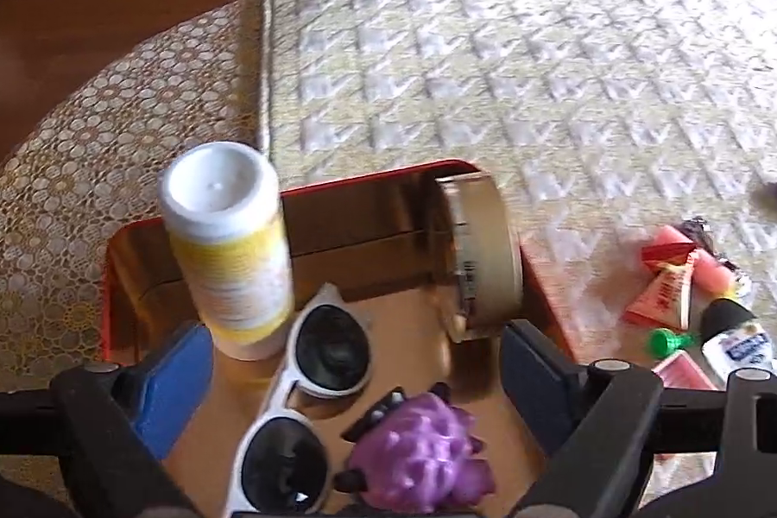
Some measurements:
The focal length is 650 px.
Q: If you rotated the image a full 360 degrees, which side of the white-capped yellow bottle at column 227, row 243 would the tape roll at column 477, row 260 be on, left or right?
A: right
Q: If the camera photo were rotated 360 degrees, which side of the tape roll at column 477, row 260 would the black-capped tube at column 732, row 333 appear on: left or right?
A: right
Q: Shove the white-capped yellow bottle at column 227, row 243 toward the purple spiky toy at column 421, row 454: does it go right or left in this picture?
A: right
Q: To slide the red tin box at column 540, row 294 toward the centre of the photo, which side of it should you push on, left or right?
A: right
